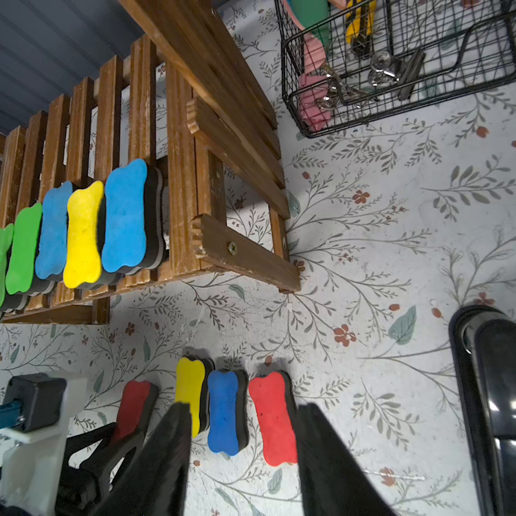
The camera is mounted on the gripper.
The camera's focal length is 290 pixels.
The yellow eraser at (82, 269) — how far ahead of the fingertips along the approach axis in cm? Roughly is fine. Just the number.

11

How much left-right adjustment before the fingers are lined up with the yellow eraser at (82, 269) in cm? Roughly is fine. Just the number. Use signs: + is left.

11

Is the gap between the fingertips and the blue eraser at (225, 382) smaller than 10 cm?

No

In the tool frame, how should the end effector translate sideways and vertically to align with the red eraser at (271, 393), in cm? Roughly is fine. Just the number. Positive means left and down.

(-2, 14)

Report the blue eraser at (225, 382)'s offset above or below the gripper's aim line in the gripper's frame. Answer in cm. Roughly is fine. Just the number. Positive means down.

15

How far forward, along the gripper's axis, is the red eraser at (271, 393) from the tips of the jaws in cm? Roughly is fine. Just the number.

13

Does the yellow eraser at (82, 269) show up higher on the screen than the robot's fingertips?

Yes

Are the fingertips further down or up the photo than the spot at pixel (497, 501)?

Up

